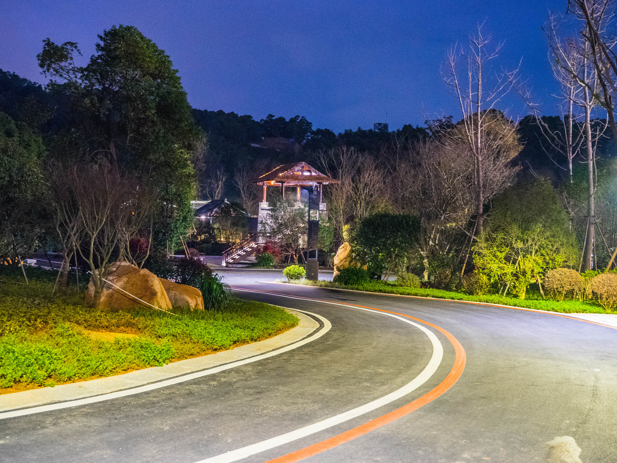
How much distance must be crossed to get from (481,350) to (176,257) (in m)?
16.3

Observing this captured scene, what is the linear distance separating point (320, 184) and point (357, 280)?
20825 millimetres

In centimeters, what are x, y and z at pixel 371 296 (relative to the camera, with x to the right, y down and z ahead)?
(248, 254, 1982)

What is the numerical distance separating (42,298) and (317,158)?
4655 cm

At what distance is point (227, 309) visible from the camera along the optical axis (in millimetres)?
12407

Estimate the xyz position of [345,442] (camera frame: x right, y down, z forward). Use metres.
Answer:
(0.33, 1.92, 4.58)

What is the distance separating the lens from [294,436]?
4710 mm

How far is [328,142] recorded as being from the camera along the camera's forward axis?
6421 centimetres

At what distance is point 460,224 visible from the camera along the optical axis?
25339 millimetres

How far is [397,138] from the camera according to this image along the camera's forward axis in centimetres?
4860

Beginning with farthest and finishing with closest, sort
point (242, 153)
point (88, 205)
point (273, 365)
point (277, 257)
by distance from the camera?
1. point (242, 153)
2. point (277, 257)
3. point (88, 205)
4. point (273, 365)

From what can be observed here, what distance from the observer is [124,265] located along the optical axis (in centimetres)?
1242

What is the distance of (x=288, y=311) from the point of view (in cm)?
1445

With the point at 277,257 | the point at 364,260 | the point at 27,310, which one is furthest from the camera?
the point at 277,257

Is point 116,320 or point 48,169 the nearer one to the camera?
point 116,320

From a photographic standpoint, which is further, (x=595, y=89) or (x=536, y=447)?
(x=595, y=89)

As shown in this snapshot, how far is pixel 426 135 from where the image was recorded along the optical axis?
156ft

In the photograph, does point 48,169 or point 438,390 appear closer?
point 438,390

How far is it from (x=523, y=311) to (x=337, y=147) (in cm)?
3829

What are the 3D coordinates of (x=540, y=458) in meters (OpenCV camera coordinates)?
(1.99, 1.94, 4.33)

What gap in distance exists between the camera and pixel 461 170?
92.5ft

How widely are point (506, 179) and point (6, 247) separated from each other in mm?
25257

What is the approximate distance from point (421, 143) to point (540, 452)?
34.0 metres
